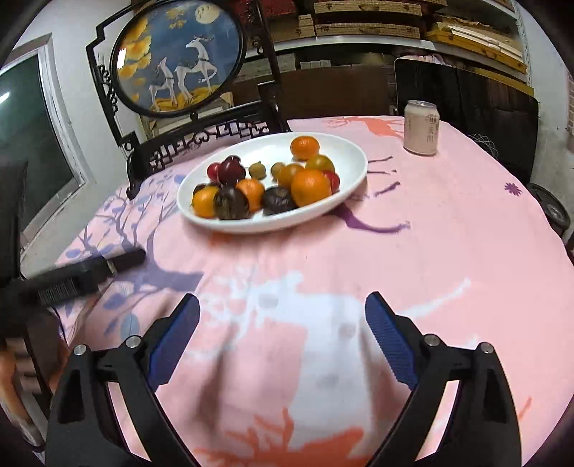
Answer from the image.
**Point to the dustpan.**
No dustpan in this image

**How far away from the viewer does the white oval plate at pixel (344, 151) sit?**
29.8 cm

**Can you tell how far the pink printed table at pixel (431, 252) is from the camera?**
16.9 cm

